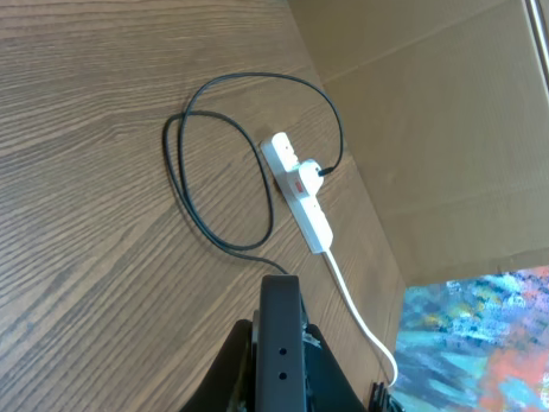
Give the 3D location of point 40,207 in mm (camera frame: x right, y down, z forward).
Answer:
(-180, 1, 300)

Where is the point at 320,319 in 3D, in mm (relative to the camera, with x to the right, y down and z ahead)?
(74, 181, 614)

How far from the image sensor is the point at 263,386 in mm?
68

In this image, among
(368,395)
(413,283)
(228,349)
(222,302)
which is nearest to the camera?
(228,349)

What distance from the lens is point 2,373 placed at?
25.1 cm

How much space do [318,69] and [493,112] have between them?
399 mm

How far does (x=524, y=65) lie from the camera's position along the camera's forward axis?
75.0cm

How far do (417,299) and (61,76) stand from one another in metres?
1.03

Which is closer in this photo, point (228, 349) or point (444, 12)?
point (228, 349)

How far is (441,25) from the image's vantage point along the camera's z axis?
78.1cm

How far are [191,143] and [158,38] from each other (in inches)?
5.27

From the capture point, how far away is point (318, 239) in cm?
63.1

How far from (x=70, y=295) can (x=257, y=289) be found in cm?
24.4

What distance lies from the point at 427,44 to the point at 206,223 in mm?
646

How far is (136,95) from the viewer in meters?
0.41

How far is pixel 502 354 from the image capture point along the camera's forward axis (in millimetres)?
1061

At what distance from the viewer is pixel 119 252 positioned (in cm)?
34.6

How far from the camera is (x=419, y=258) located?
1010mm

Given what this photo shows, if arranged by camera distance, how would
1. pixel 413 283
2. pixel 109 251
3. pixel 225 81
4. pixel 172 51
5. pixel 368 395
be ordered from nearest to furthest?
pixel 109 251, pixel 172 51, pixel 225 81, pixel 368 395, pixel 413 283

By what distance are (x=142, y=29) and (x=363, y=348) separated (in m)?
0.63

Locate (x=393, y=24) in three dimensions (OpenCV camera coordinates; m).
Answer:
(0.254, -0.389, 0.813)

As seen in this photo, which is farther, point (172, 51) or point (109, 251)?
point (172, 51)

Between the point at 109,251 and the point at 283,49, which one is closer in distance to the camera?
the point at 109,251
